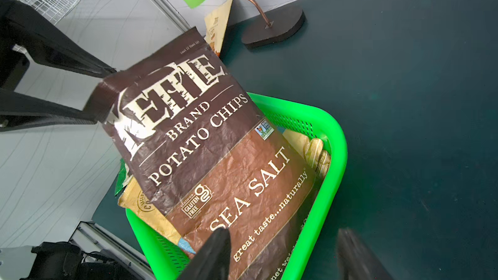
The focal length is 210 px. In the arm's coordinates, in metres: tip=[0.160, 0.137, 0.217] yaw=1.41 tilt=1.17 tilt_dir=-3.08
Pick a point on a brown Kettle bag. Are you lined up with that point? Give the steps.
Brown Kettle bag: at (207, 147)
Going straight down, the gripper lands at: (365, 274)
Offset right in the image ≈ -0.118 m
Offset up in the image ≈ 0.104 m
Image right, in the arm's axes = (cos(yaw), sin(yaw)) = (cos(1.41), sin(1.41)) = (0.160, 0.987)
Image up, in the arm's axes = (-sin(yaw), cos(yaw)) = (-0.987, 0.160)
Move = offset right · image right + offset up · image up = -0.118 · (0.160, 0.987) + 0.104 · (-0.987, 0.160) = (-0.122, -0.100) m
Target = tip + move = (0.160, 0.137) + (-0.122, -0.100) = (0.038, 0.037) m
Distance to move = √((-0.122)² + (-0.100)²) = 0.158 m
Lined up (within 0.02 m)? 0.158 ≥ 0.02, so no
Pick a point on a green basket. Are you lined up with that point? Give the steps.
Green basket: at (336, 147)
Going straight down, the gripper lands at: (365, 274)
Offset right in the image ≈ 0.010 m (measured parallel to the ground, though from here the point appears left of the landing spot)
Offset up in the image ≈ 0.105 m
Image right, in the arm's axes = (cos(yaw), sin(yaw)) = (cos(1.41), sin(1.41)) = (0.160, 0.987)
Image up, in the arm's axes = (-sin(yaw), cos(yaw)) = (-0.987, 0.160)
Move = offset right · image right + offset up · image up = 0.010 · (0.160, 0.987) + 0.105 · (-0.987, 0.160) = (-0.102, 0.027) m
Target = tip + move = (0.160, 0.137) + (-0.102, 0.027) = (0.058, 0.164) m
Distance to move = √((-0.102)² + 0.027²) = 0.106 m
Lined up (within 0.02 m)? 0.106 ≥ 0.02, so no
